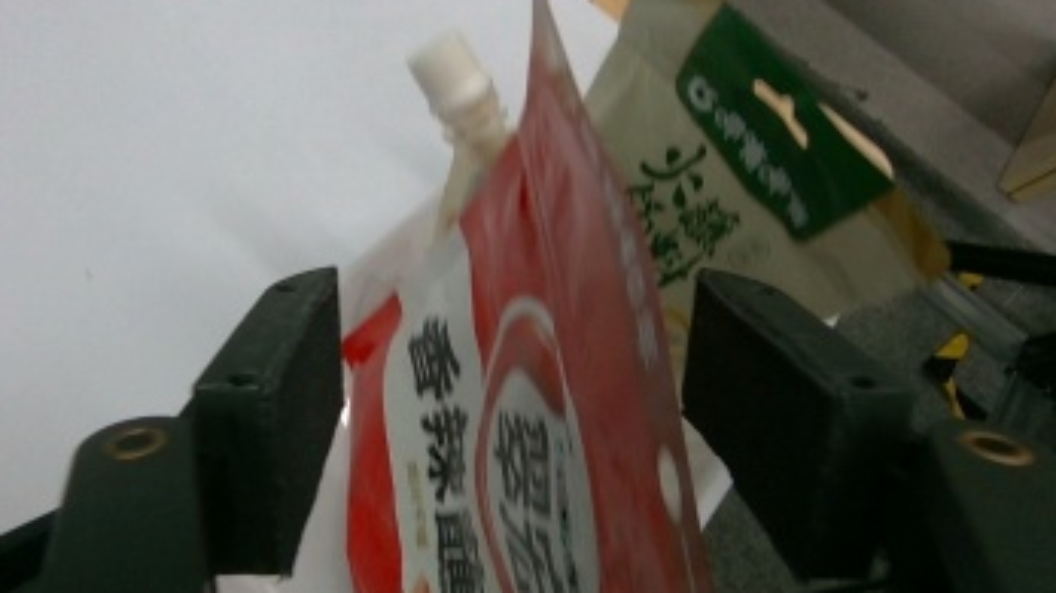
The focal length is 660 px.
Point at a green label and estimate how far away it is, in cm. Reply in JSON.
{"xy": [817, 183], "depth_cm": 20.1}
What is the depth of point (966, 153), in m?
1.328
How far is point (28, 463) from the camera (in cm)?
25.6
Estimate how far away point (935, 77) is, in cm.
140.0
